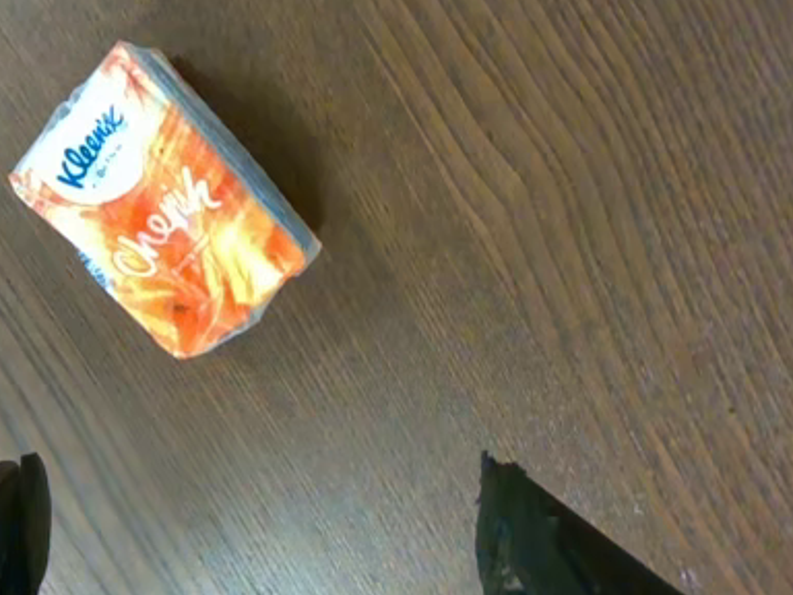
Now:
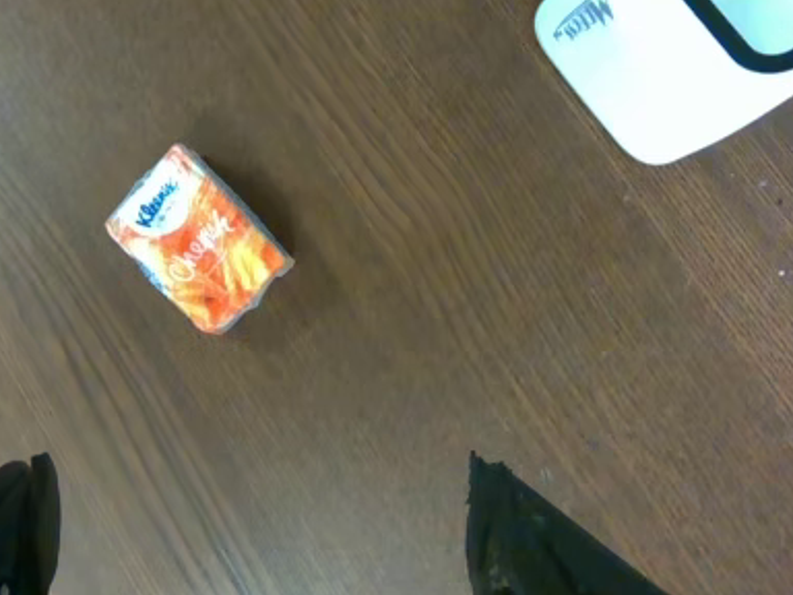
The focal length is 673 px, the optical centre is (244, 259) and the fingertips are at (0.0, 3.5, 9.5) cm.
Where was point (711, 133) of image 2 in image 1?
out of view
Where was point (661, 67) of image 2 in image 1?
out of view
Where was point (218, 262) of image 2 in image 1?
[196, 251]
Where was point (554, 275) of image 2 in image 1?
[756, 284]
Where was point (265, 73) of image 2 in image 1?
out of view
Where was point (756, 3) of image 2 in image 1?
out of view
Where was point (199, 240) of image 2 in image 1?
[163, 213]
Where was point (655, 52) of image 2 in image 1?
out of view
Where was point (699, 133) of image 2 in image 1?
out of view
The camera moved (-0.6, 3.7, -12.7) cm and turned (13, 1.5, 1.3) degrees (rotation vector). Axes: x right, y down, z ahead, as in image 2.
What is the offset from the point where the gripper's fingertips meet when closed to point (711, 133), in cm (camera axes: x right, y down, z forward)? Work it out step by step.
In image 1: out of view, so can't triangulate
Depth ~ 25.5 cm
Right of the camera ~ 17.9 cm
Down from the camera ~ -4.8 cm
Offset = (right, down, depth) - fingertips = (17.9, -4.8, 25.5) - (0.0, 3.5, 9.5) = (17.9, -8.3, 16.0) cm
Between the fingers? no
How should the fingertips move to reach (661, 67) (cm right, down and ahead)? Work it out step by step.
In image 1: out of view, so can't triangulate
Depth ~ 25.7 cm
Right of the camera ~ 16.2 cm
Down from the camera ~ -7.4 cm
Offset = (right, down, depth) - fingertips = (16.2, -7.4, 25.7) - (0.0, 3.5, 9.5) = (16.2, -10.9, 16.2) cm
Between the fingers? no
